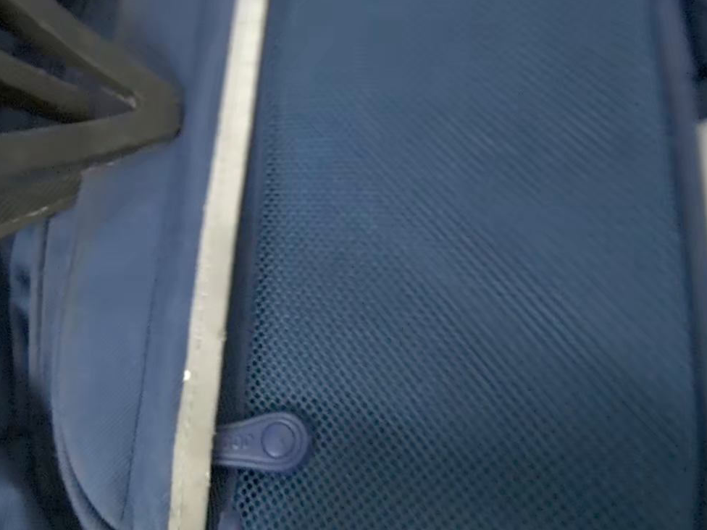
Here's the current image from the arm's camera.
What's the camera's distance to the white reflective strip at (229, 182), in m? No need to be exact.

0.13 meters

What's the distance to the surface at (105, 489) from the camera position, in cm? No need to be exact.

12 centimeters

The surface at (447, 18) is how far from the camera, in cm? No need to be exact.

14 centimeters

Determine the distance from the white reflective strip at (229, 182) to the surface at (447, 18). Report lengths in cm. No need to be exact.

7 centimeters

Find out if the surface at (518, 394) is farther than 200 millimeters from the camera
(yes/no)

no

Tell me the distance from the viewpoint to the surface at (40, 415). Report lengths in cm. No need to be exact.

15 centimeters

